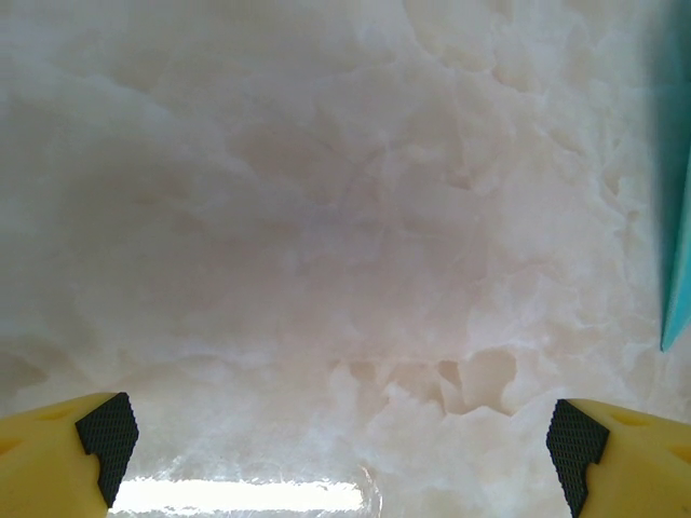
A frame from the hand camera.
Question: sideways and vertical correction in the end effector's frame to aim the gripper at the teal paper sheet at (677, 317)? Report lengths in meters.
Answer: Go 0.172 m to the right and 0.048 m down.

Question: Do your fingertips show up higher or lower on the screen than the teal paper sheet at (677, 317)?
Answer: The fingertips are lower in the shot.

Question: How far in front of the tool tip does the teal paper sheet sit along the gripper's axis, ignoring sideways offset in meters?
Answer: Estimated 0.113 m.

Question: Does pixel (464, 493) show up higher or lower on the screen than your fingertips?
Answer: In the picture, pixel (464, 493) appears lower than the fingertips.

